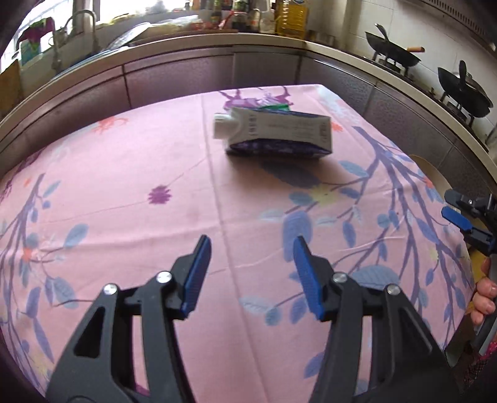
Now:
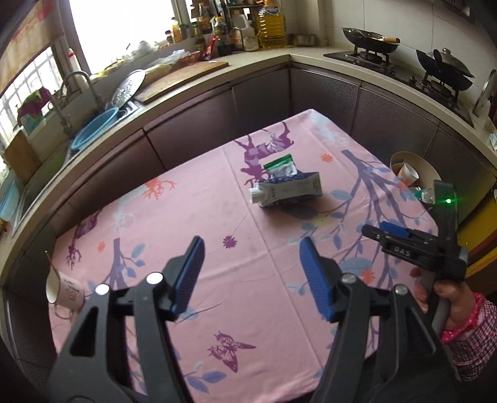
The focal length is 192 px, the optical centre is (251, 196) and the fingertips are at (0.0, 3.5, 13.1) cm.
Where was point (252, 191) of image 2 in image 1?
[216, 116]
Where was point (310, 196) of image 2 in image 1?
[312, 149]
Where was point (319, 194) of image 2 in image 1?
[327, 148]
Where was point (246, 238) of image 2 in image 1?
[189, 195]
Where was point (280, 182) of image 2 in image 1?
[267, 112]
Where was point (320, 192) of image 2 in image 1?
[328, 145]
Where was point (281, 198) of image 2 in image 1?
[264, 137]
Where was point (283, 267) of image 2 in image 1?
[243, 261]
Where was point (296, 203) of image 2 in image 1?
[287, 155]
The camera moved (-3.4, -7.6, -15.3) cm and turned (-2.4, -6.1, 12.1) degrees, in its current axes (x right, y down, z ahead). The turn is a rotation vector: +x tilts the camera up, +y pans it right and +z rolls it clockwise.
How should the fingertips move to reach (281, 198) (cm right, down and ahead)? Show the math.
In image 1: (264, 137)
Lens distortion: small
Without the rotation = (264, 137) rotated by (2.4, 6.1, -12.1) degrees = (271, 124)
Shift in y = 124 − 198 = -74 px
Pixels from centre = 124 − 196 = -72 px
Depth = (focal length × move down − pixels from centre × move ahead) / shift = (192 × (-7.6) − (-72) × (-15.3)) / (-74) = (-1459.2 − 1101.6) / (-74) = -2560.8 / (-74) = 34.6 cm
Right of the camera = (x − centre x) × depth / focal length = (281 − 251) × 34.6 / 192 = 5.4 cm
Down from the camera = (y − centre y) × depth / focal length = (198 − 196) × 34.6 / 192 = 0.4 cm
From the fingertips = (right, down, depth) − fingertips = (5.4, 0.4, 34.6) − (0.0, 3.5, 13.1) = (5.4, -3.1, 21.5) cm
Is that point where the fingertips would close? no
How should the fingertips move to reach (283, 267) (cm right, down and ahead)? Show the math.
In image 1: (243, 261)
Lens distortion: too large to triangulate
Depth by eye ≈ 30.4 cm
Right of the camera ≈ 5.4 cm
Down from the camera ≈ 12.0 cm
From the fingertips = (right, down, depth) − fingertips = (5.4, 12.0, 30.4) − (0.0, 3.5, 13.1) = (5.4, 8.5, 17.3) cm
Is that point where the fingertips would close? no
